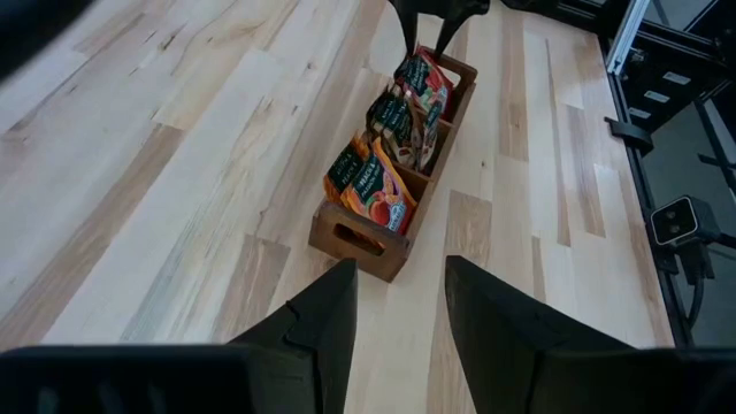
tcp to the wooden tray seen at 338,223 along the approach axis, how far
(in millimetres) The wooden tray seen at 338,223: 165 mm.
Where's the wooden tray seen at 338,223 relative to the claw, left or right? Left for the wooden tray seen at 338,223.
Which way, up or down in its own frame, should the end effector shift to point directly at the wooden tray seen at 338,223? Shift down.
